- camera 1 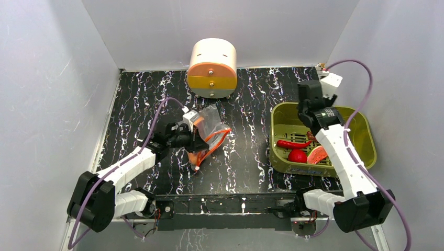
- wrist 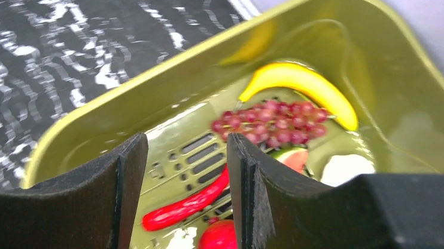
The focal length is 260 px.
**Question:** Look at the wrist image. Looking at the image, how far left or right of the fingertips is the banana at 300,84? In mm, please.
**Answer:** 144 mm to the right

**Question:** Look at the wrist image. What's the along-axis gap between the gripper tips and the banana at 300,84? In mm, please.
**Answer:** about 161 mm

